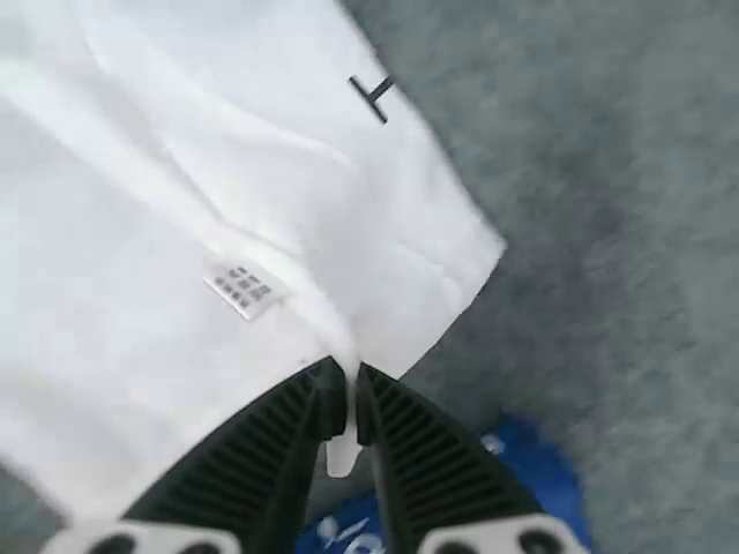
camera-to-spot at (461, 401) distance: 8.5 inches
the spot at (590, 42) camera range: 7.5 inches
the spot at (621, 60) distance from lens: 7.6 inches
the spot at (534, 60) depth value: 7.4 inches
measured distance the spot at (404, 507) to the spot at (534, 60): 6.4 inches
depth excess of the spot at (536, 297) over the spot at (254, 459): 4.6 inches
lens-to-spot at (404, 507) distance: 3.3 inches
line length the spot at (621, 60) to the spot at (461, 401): 5.7 inches
